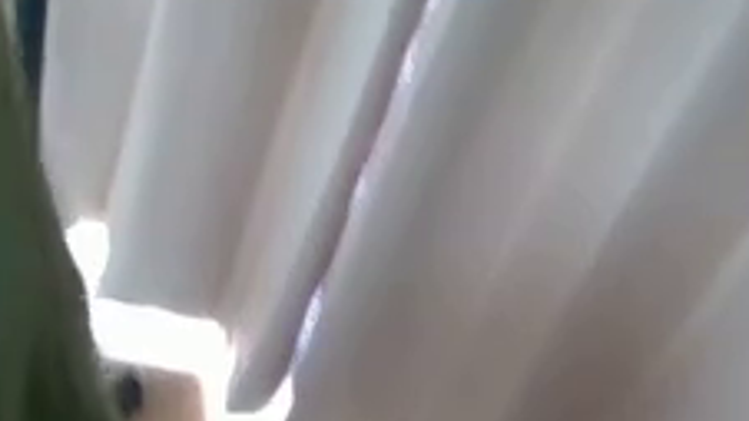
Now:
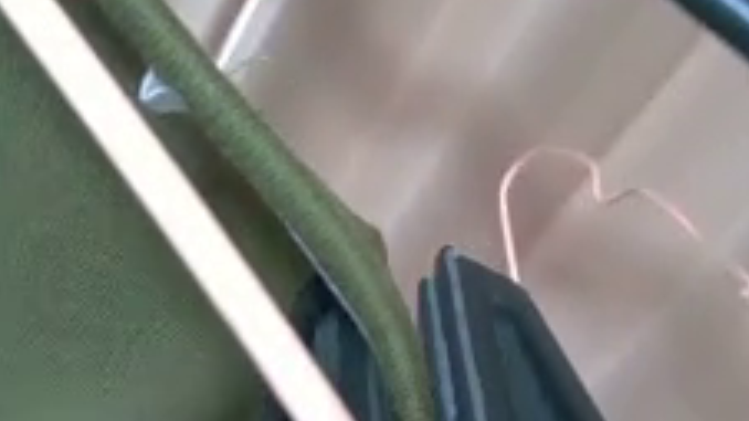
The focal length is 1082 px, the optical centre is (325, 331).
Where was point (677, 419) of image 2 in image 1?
out of view
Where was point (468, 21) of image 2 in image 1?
out of view
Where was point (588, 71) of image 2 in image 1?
out of view
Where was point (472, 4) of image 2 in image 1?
out of view
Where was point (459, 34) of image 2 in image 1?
out of view
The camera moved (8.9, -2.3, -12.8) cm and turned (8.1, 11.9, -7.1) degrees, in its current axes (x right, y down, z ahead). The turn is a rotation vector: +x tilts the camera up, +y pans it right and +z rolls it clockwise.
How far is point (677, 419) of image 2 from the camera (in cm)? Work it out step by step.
In image 1: out of view, so can't triangulate
Depth ~ 72.8 cm
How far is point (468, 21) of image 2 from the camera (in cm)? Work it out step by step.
In image 1: out of view, so can't triangulate
Depth ~ 67.0 cm
